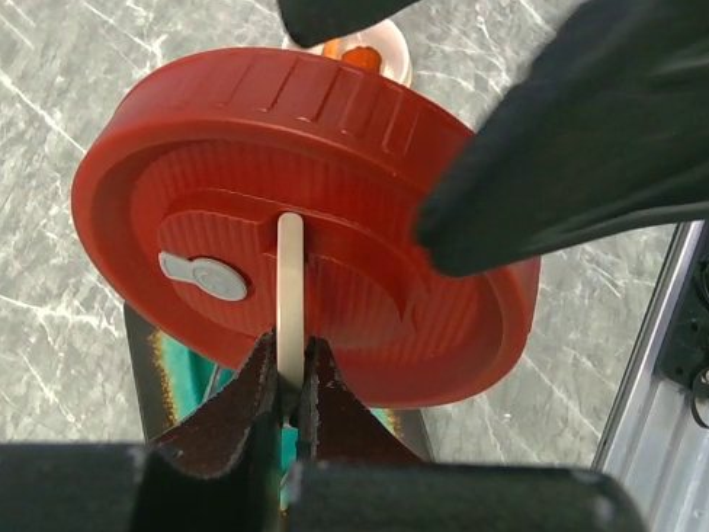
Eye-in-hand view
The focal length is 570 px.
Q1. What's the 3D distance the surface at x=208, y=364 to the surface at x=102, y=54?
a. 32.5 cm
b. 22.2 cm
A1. a

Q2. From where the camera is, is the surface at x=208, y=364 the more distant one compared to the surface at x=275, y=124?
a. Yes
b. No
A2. a

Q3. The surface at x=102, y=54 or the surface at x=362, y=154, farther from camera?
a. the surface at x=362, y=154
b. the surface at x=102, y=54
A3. b

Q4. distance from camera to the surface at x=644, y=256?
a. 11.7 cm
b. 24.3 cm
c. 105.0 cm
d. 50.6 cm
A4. d

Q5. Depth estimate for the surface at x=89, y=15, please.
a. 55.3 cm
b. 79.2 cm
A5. a

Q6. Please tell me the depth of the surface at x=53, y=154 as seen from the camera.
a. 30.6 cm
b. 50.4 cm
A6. b

